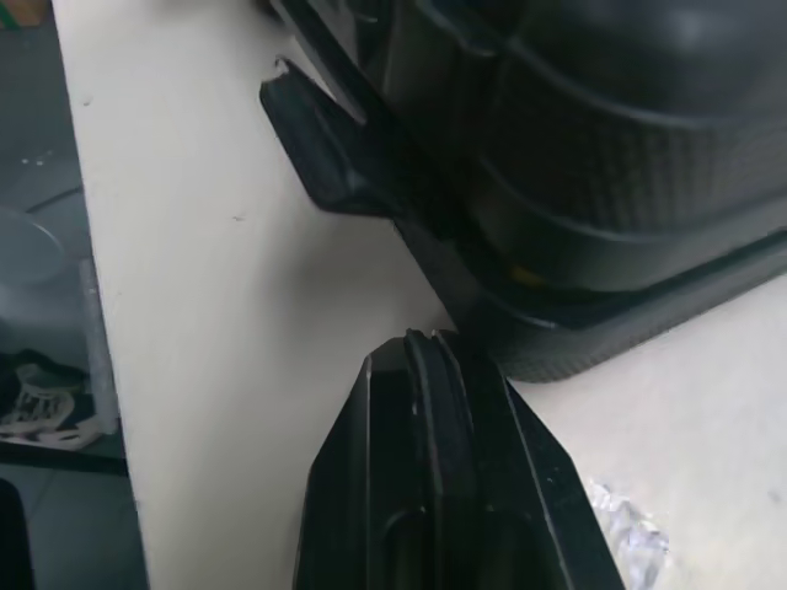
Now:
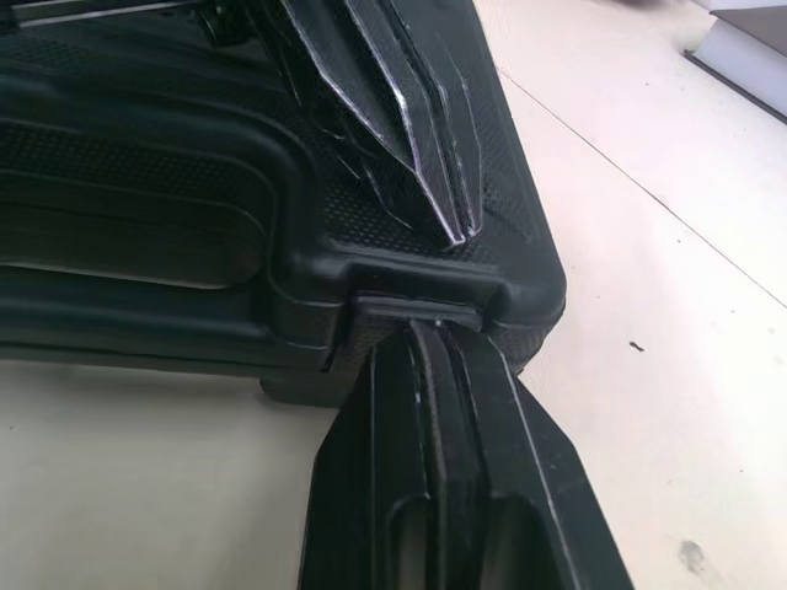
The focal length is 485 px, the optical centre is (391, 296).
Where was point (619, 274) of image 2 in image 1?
out of view
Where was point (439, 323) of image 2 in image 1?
on the gripper
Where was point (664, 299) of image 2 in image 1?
out of view
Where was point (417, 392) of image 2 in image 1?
on the gripper
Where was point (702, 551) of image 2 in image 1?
out of view
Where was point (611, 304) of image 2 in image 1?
out of view
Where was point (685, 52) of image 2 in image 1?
out of view
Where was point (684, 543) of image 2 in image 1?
out of view
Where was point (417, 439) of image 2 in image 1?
on the gripper
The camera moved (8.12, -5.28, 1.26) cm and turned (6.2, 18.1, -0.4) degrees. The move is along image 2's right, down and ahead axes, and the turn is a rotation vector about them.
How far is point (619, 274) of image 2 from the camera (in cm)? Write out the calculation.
In image 1: out of view, so can't triangulate
Depth by eye ≈ 20.9 cm
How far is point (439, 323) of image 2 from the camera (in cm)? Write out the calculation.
In image 1: it moves with the camera, so can't triangulate
Depth by eye ≈ 8.3 cm
